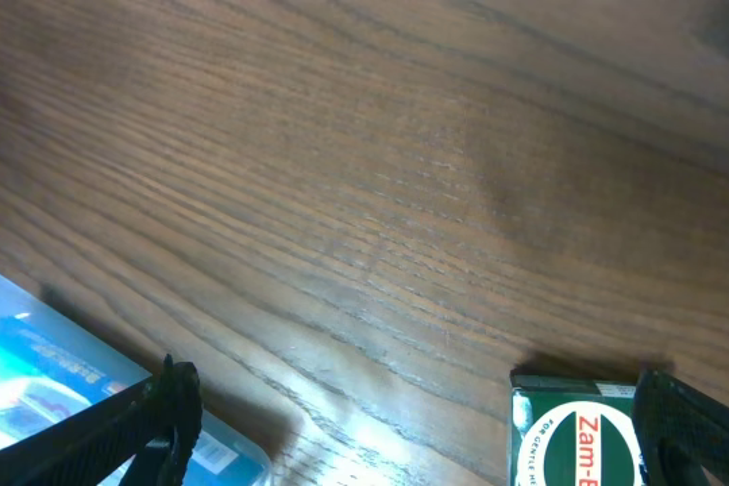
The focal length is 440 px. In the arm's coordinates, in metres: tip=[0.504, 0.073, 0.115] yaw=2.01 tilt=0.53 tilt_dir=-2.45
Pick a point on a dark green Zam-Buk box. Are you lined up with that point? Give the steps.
Dark green Zam-Buk box: at (574, 444)
Where the gripper would land: (453, 331)
Gap right in the image ~ 0.053 m
Gap up in the image ~ -0.043 m
Image right, in the arm's axes = (cos(yaw), sin(yaw)) = (cos(2.01), sin(2.01)) = (-0.425, 0.905)
Image up, in the arm's axes = (-sin(yaw), cos(yaw)) = (-0.905, -0.425)
Move = gap right * image right + gap up * image up = 0.053 * (-0.425, 0.905) + (-0.043) * (-0.905, -0.425) = (0.016, 0.066) m
Target = tip + move = (0.504, 0.073) + (0.016, 0.066) = (0.520, 0.139) m
Length of the move = sqrt(0.016**2 + 0.066**2) = 0.068 m
Lined up (within 0.02 m)? 0.068 >= 0.02, so no
